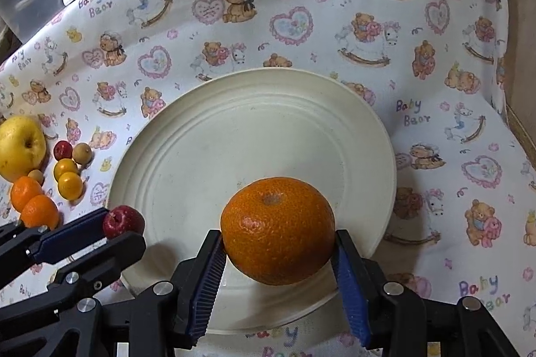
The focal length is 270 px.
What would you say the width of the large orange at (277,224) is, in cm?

I'd say 4.6 cm.

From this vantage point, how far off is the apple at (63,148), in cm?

It's about 24.7 cm away.

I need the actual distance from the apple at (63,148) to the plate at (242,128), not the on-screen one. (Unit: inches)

They're about 9.1 in apart.

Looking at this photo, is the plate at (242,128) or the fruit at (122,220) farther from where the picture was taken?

The plate is the farther one.

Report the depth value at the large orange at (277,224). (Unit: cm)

Roughly 10.1 cm from the viewpoint.

